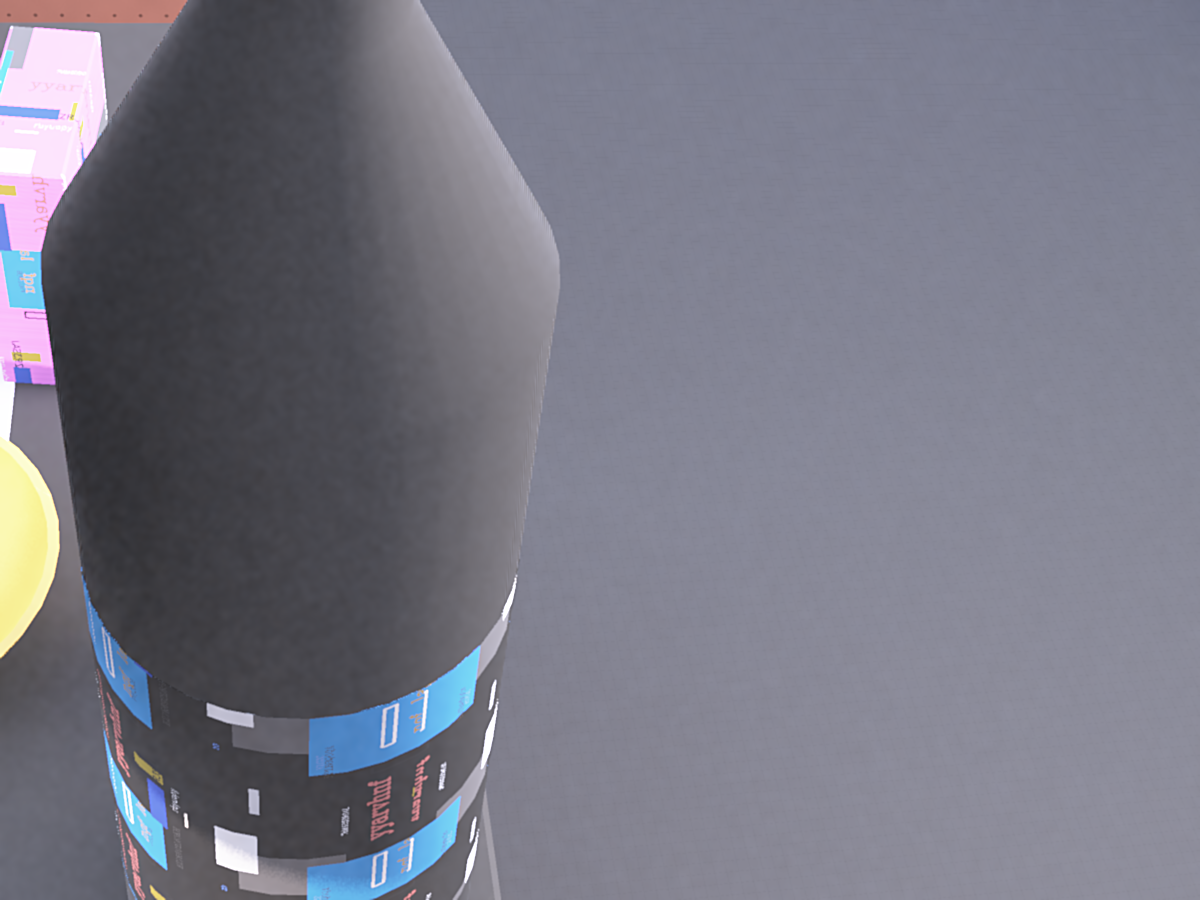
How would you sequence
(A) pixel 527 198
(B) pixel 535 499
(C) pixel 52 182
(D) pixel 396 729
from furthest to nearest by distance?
(B) pixel 535 499
(C) pixel 52 182
(D) pixel 396 729
(A) pixel 527 198

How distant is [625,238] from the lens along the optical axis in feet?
5.530

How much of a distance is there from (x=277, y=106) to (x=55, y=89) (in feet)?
1.036

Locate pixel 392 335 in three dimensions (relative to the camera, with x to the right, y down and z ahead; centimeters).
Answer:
(-3.2, -1.8, 28.3)

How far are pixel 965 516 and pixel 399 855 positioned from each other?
1.168 metres

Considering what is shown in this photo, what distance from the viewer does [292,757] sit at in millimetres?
352

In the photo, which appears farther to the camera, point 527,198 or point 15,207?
point 15,207

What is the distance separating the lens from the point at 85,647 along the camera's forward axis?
1.737ft

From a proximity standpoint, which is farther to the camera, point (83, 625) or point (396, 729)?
point (83, 625)

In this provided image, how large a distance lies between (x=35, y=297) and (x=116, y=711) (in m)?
0.229

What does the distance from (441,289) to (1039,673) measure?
3.940 ft

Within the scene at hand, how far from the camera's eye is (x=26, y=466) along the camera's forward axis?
0.536m

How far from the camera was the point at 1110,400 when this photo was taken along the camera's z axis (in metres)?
1.624

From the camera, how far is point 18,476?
0.537m

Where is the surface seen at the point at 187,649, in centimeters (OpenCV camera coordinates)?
(-7.5, 3.6, 33.1)

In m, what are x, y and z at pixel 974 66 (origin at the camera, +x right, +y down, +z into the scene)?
(0.397, -0.407, 1.936)

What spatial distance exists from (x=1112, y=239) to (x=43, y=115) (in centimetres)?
140.1

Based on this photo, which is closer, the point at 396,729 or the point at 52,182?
the point at 396,729

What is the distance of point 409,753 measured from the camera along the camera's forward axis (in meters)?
0.366

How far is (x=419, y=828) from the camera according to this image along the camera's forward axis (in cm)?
39.3

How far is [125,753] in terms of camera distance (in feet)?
1.249

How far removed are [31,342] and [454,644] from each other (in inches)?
11.21

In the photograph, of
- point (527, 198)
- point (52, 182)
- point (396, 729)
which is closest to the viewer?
point (527, 198)
